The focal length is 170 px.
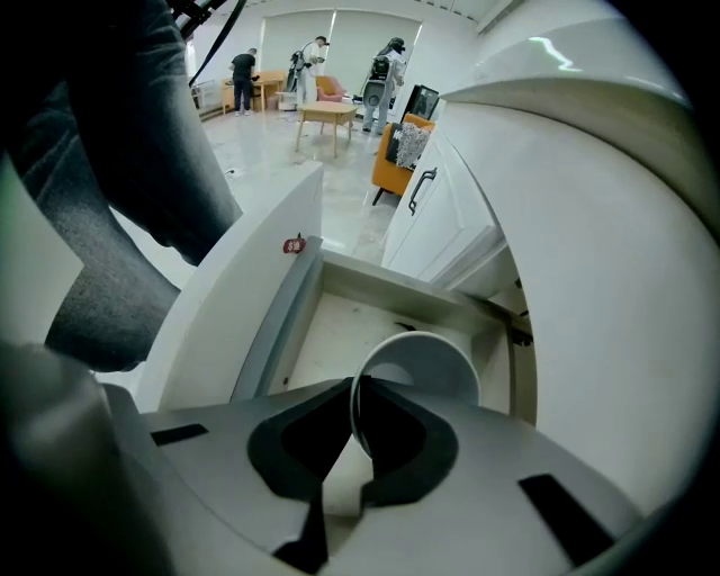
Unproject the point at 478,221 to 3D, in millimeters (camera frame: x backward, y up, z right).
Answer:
(-134, 71, 114)

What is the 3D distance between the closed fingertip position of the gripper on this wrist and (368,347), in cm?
7.7

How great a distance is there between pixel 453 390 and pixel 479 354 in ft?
0.376

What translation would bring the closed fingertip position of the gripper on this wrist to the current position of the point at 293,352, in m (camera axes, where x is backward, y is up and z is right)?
(-0.038, -0.001, -0.054)

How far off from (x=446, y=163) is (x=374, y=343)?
1.150 ft

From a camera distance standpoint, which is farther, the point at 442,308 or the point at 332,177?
the point at 332,177

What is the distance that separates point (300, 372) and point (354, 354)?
60 millimetres

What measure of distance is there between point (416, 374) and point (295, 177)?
169 millimetres

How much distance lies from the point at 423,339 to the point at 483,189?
0.166 m

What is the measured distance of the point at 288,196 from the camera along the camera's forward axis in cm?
8.3

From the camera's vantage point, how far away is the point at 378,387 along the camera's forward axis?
0.280 ft

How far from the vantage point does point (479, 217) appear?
5.23 inches

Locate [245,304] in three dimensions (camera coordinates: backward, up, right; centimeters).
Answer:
(-7.6, -0.5, -5.8)

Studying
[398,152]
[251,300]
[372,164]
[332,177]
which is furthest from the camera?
[372,164]

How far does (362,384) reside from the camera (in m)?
0.095

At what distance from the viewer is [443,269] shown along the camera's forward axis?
0.183 meters

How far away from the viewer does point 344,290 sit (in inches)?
7.28

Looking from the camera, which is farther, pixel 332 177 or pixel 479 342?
pixel 332 177

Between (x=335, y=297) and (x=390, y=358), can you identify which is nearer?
(x=390, y=358)

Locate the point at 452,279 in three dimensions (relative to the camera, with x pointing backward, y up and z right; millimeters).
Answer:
(-181, 17, 109)

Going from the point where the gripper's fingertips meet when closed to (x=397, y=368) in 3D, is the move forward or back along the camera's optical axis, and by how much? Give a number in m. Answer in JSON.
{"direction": "forward", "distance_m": 0.020}

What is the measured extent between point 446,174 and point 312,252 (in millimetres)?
291

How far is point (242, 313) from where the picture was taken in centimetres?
7.5

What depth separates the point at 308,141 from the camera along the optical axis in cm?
145.1

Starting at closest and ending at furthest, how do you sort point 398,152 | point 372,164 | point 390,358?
point 390,358
point 398,152
point 372,164

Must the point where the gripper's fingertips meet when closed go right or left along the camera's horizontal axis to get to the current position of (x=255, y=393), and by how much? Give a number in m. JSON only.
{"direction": "left", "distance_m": 0.054}

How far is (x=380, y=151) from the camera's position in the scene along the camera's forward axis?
0.815 m
